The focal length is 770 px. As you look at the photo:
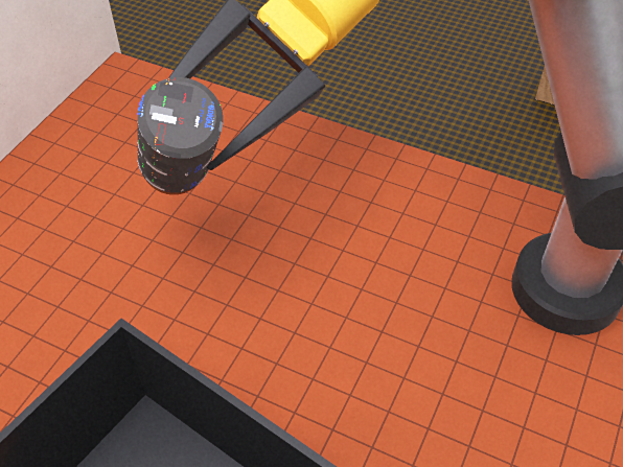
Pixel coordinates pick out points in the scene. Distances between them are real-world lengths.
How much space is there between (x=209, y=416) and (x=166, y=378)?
0.05 meters

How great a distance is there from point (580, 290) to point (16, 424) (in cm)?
51.6

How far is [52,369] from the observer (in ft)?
2.43

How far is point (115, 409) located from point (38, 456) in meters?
0.09

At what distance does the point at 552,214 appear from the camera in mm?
866

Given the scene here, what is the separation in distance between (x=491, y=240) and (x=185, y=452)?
15.54 inches

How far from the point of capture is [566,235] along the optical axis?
705mm

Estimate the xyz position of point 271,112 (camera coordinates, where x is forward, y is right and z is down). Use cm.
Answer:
(65.0, -3.4, -10.2)

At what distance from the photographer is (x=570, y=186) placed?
65.7 centimetres

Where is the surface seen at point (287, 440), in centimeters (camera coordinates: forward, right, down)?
(56.7, -1.7, 15.3)

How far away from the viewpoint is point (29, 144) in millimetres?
942

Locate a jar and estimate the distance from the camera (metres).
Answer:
(177, 134), 0.570 metres

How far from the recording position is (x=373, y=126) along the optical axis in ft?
6.14

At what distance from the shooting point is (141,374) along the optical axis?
0.68 m

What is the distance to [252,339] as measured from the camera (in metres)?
0.76
